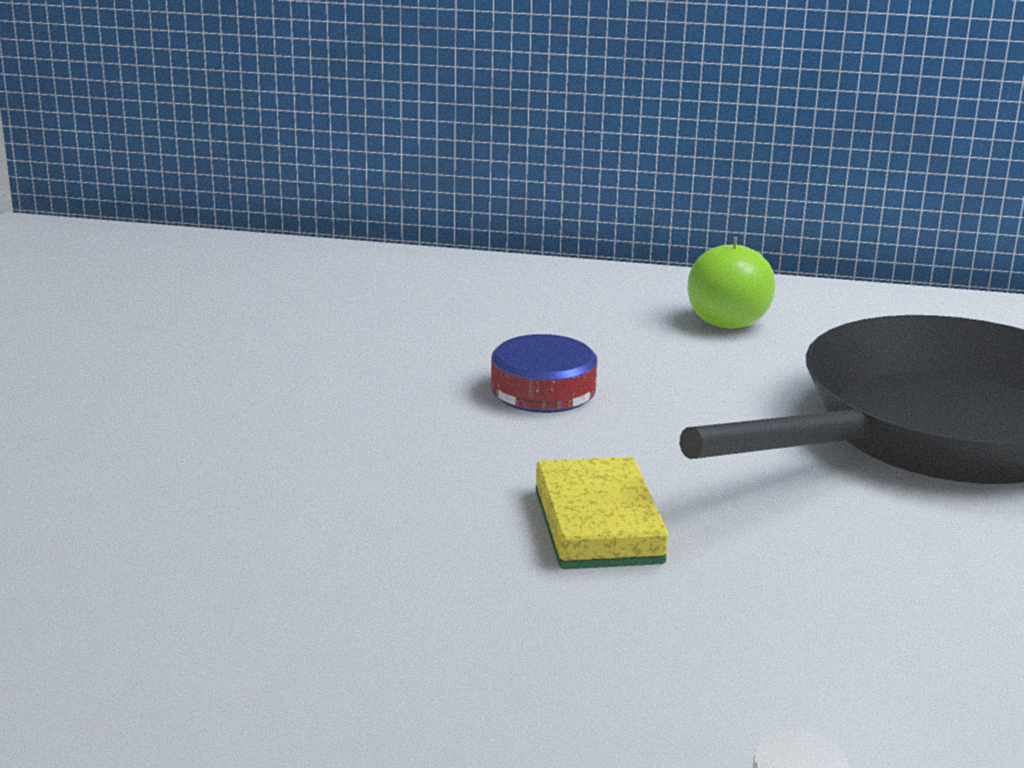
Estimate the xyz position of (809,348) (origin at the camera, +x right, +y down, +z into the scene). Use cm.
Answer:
(23.6, -2.8, 117.6)

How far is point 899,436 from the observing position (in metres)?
1.061

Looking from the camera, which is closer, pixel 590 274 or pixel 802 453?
pixel 802 453

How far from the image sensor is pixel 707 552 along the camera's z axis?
97.5cm

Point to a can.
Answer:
(543, 373)

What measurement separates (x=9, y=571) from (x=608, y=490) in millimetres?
390

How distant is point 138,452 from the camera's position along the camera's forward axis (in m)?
1.085

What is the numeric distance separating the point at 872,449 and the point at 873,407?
86 millimetres

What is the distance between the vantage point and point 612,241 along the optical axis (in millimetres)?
1514

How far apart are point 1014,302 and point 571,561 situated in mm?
660

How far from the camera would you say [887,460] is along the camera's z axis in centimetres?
109.2

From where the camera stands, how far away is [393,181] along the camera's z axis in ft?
5.016

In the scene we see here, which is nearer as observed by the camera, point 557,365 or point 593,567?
point 593,567

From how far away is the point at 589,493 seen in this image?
0.994 metres

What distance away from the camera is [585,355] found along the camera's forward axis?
1178 mm

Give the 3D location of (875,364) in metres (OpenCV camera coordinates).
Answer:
(0.302, -0.016, 1.231)

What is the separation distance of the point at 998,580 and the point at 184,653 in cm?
51.1
